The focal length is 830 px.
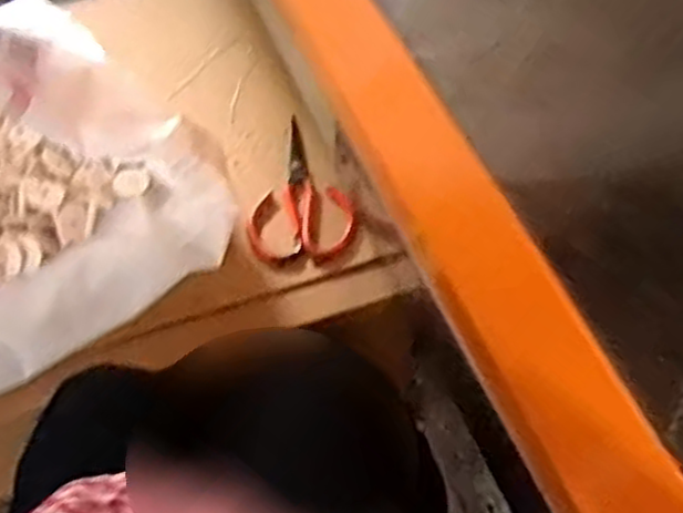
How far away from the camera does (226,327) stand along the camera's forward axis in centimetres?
73.5

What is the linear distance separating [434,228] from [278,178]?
32.3 cm

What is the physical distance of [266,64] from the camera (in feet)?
3.159

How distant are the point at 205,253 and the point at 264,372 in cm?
15.2

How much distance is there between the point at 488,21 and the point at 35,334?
53.5cm

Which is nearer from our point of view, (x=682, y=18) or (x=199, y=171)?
(x=199, y=171)

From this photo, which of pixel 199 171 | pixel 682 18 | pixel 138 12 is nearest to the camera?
pixel 199 171

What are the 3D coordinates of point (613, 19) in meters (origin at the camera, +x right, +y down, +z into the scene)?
(0.278, -0.242, 0.845)

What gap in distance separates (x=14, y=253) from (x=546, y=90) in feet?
1.825

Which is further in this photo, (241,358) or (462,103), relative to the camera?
(462,103)

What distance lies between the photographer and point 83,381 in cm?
61.1

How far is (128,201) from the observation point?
0.796 meters

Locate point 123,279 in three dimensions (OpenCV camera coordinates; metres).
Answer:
(-0.193, 0.020, 0.729)

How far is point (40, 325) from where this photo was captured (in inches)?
26.77

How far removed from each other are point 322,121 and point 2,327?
1.247ft

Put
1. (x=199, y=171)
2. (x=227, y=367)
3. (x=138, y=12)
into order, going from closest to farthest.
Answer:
1. (x=227, y=367)
2. (x=199, y=171)
3. (x=138, y=12)

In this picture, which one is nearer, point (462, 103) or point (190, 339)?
point (190, 339)

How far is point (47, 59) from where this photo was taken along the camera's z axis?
0.647 meters

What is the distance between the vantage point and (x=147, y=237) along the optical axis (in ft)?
2.510

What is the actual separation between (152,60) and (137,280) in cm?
30.2

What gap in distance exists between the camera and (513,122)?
2.933ft

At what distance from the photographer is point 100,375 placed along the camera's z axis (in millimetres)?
615

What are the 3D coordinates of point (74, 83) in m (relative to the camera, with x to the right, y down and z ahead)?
(-0.215, -0.139, 0.662)
